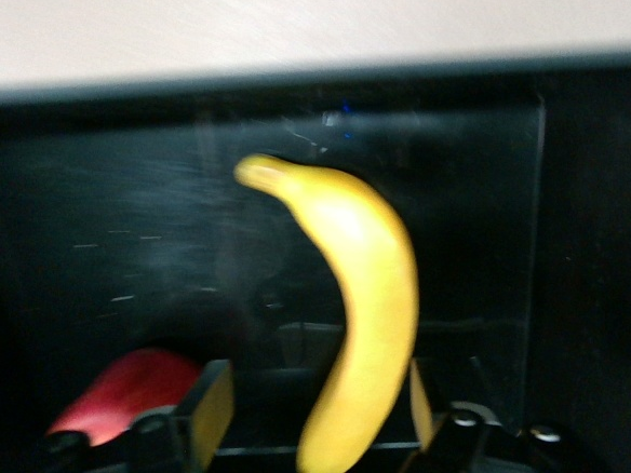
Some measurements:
> Current distance from fingertips to the red fruit? Reply in plain English.
Straight-line range from the fingertips to the red fruit: 4.5 inches.
> To aim at the banana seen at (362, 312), where should the TCP go, across and up or down? Use a full sentence.
For the TCP to aim directly at the banana, the required in-plane correction is 0.7 inches right and 0.5 inches up.
> how far do the fingers have to go forward to get to the banana
Use a full sentence.
In the gripper's forward direction, the gap from the tips to the banana measures 1.5 inches.
